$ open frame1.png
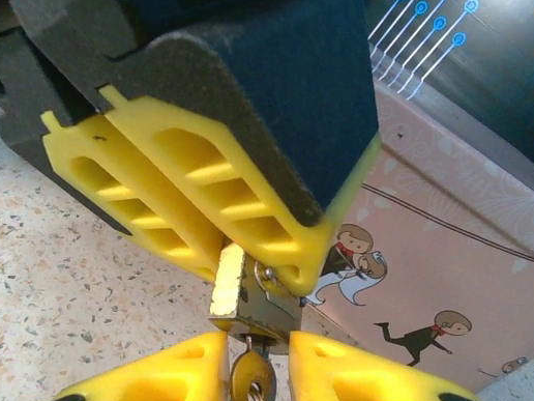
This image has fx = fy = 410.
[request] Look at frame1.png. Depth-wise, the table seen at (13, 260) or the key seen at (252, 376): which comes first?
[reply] The key
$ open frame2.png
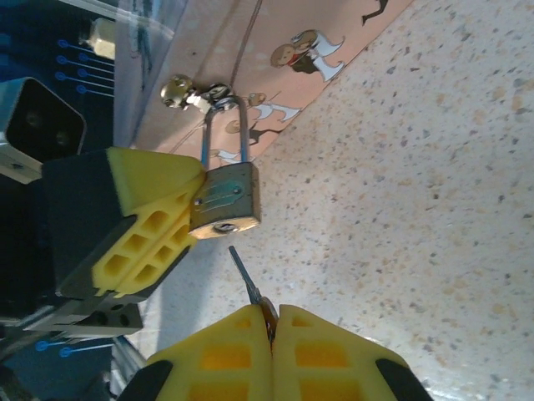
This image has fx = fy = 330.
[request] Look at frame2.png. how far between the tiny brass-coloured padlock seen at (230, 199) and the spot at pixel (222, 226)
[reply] 11 mm
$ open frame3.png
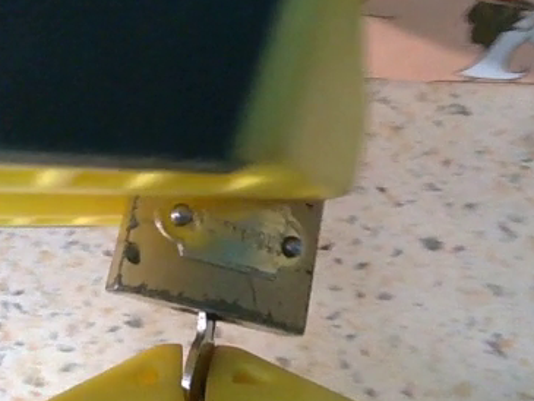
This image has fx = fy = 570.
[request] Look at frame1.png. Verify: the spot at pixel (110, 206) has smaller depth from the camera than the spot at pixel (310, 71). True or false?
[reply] False
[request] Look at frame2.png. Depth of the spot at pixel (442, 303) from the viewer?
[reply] 120 mm
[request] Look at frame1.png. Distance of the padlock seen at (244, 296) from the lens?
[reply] 84 mm
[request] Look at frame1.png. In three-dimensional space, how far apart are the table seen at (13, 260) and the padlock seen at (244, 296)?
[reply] 111 mm
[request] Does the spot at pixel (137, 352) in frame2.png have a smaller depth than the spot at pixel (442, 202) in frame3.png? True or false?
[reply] False
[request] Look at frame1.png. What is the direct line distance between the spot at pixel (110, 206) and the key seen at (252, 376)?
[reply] 49 mm
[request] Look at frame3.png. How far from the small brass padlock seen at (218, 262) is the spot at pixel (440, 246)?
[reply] 69 mm
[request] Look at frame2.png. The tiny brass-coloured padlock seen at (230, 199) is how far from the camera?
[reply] 128 mm
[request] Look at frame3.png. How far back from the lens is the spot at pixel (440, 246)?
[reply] 132 mm
